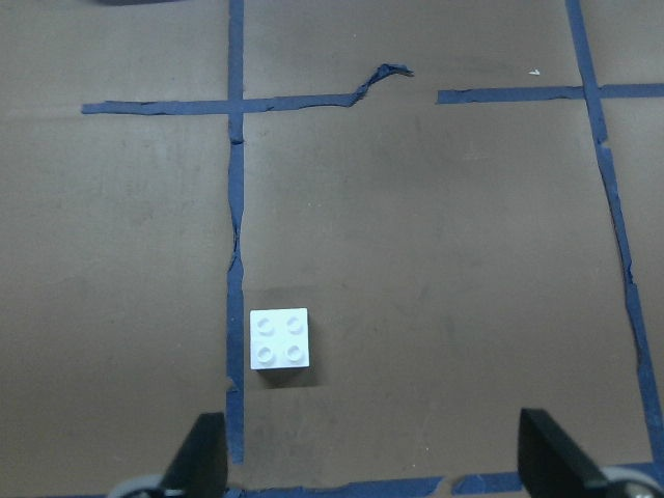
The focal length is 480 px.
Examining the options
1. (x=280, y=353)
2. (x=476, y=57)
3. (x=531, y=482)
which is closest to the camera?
(x=531, y=482)

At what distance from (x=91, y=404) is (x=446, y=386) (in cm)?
20.4

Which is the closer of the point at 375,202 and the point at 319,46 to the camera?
the point at 375,202

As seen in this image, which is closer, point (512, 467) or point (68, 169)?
point (512, 467)

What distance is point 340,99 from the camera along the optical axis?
320 mm

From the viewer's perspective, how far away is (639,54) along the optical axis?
1.081ft

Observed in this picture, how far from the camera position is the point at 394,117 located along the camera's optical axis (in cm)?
31.8

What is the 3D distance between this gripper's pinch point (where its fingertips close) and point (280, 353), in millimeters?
109

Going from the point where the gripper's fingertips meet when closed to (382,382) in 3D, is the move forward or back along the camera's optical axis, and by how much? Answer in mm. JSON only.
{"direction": "forward", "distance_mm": 117}

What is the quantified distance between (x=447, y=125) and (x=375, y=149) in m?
0.05

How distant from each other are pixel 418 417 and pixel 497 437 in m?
0.04

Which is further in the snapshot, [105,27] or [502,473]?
[105,27]

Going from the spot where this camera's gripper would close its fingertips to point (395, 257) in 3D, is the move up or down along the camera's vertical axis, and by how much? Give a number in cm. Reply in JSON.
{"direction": "up", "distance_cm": 5.3}

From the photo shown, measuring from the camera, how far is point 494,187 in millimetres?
306

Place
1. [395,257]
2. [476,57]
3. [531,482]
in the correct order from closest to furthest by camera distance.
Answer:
[531,482] → [395,257] → [476,57]

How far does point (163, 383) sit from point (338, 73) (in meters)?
0.23

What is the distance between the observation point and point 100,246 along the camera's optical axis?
0.30 m

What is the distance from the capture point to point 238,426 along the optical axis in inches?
10.66

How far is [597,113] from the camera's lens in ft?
1.05

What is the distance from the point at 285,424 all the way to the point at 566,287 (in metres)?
0.19

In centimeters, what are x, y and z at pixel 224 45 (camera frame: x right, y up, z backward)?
(-7.8, 13.9, -33.1)

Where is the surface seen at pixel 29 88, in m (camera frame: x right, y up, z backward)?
(-0.209, 0.106, -0.323)

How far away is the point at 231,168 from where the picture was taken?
30.9 cm

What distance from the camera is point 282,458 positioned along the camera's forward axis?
267mm

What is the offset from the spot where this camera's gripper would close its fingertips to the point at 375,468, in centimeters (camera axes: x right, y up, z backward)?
(1.0, -6.4, -10.6)

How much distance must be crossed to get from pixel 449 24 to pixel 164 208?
0.23 meters

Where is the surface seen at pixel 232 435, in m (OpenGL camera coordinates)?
(-0.059, -0.107, -0.270)
